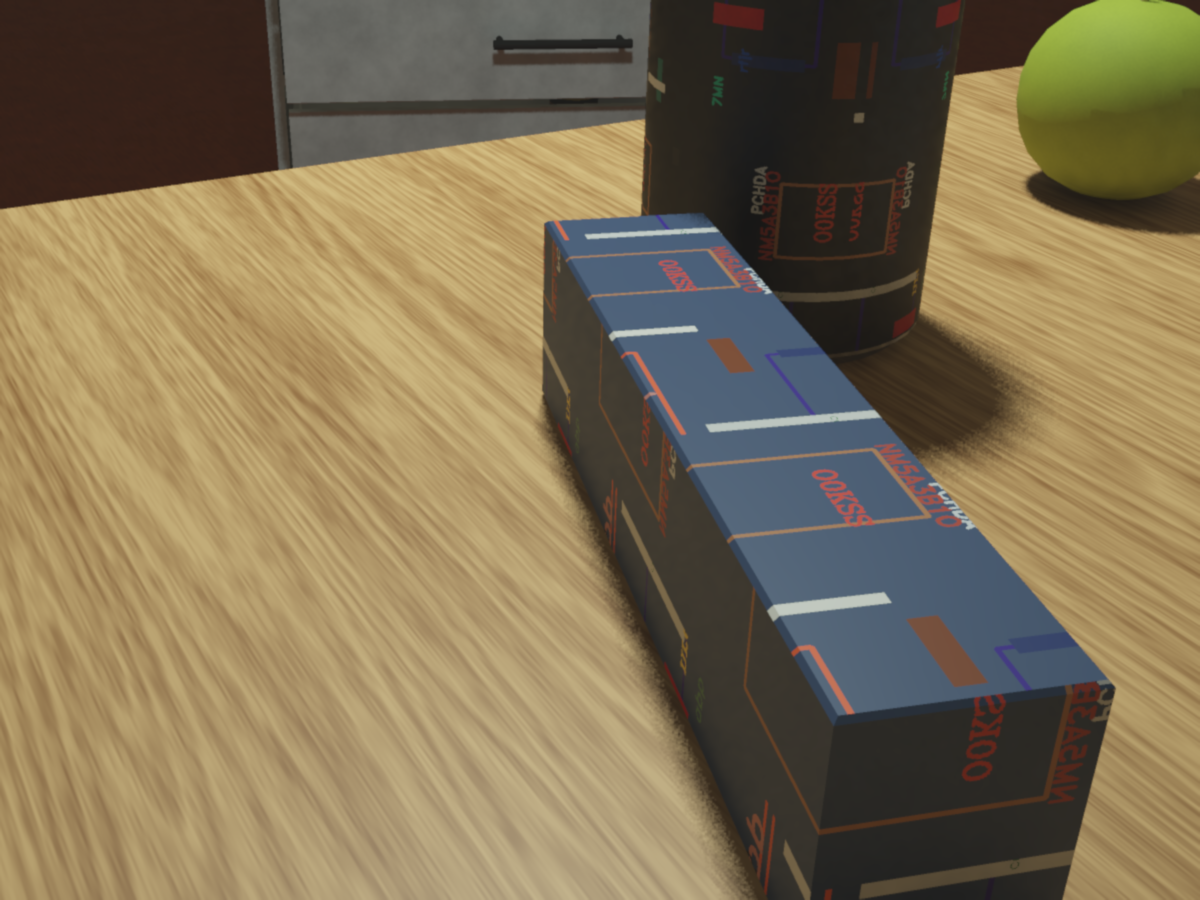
### The box at pixel (812, 586) — depth (mm)? Reply in plain English.
Looks like 193 millimeters.

### Of the point at (875, 633) and the point at (1147, 138), which has the smaller depth? Reply in plain English.
The point at (875, 633) is nearer the lens.

### What distance separates the box at pixel (812, 586) from the point at (1043, 797) (mm)? Reply in plain English.
Roughly 39 millimeters in a straight line.

